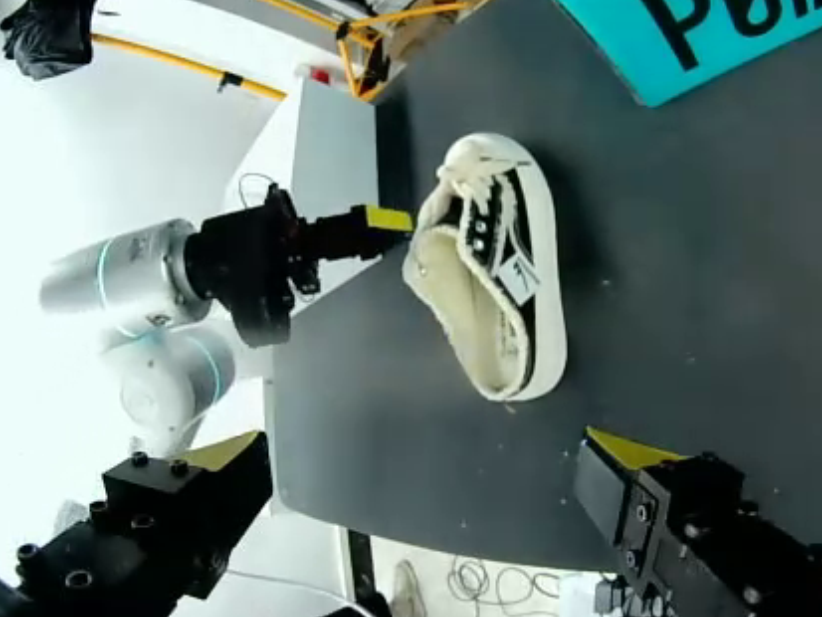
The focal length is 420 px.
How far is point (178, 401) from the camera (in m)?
0.34
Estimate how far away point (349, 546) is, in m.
1.56
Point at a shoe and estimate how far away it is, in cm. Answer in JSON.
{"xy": [478, 265], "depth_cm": 31.2}
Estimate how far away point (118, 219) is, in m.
1.35
